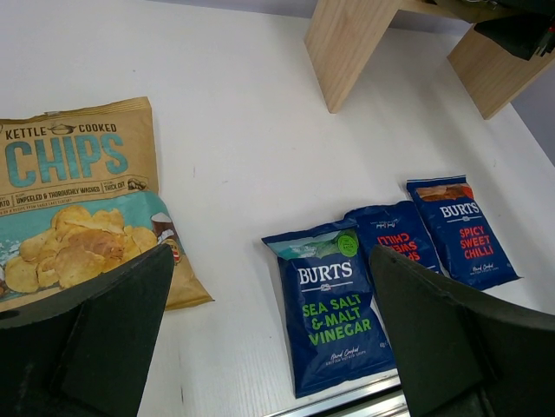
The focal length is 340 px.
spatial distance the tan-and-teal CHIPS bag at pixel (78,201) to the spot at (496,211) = 25.9 in.
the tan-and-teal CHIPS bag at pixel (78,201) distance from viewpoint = 13.3 in.
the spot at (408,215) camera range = 20.5 in.
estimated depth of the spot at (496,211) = 24.0 in.
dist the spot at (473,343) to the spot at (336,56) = 23.1 in.
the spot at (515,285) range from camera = 21.3 in.
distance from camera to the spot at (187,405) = 13.6 in.
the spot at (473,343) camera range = 2.9 in.
